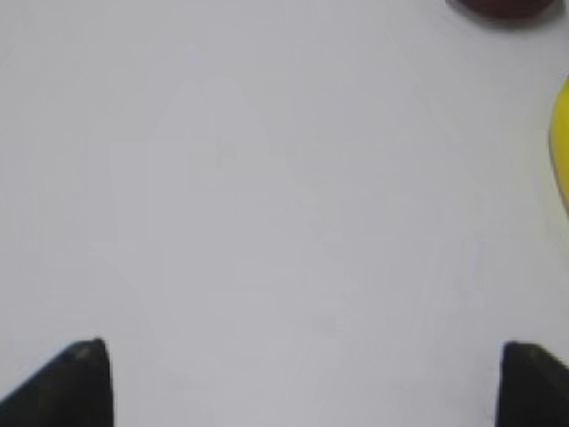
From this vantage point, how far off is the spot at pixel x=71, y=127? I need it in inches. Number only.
17.5
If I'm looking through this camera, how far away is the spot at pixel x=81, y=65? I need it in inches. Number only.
18.4
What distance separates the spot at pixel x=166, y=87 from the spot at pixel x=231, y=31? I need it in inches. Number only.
2.3
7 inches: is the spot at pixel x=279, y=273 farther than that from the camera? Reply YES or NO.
YES
